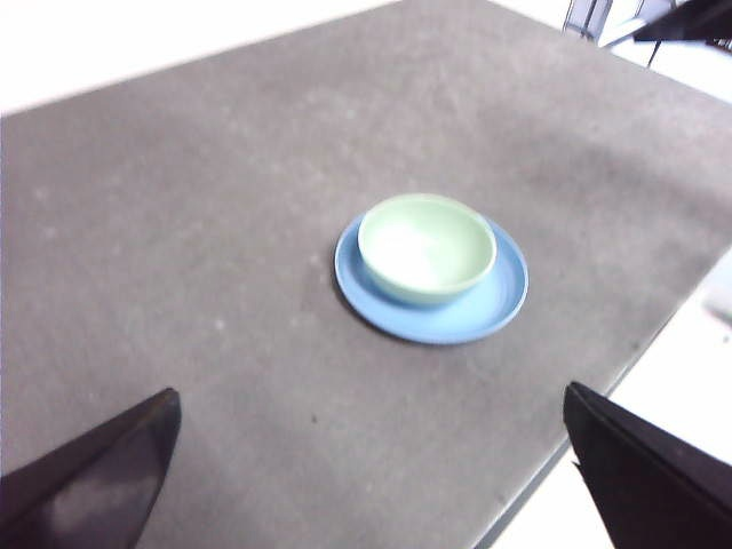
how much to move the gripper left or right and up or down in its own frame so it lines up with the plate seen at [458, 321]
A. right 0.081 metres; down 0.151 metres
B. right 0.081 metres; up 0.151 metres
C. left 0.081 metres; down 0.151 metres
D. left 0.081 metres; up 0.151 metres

A

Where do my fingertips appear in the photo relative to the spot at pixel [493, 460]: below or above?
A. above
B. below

A

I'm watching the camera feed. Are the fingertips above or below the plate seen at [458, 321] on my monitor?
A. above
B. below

B

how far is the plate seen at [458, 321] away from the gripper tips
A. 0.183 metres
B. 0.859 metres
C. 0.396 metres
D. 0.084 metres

C

